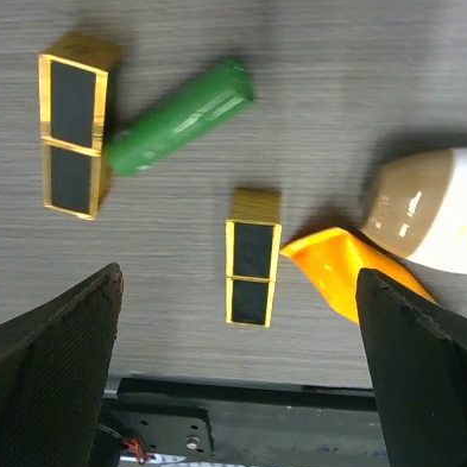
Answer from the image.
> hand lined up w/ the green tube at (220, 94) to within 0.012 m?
Nope
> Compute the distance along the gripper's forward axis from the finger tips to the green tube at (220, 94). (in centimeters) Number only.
6.3
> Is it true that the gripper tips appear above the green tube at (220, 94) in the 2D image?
Nope
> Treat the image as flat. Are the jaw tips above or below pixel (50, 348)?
Above
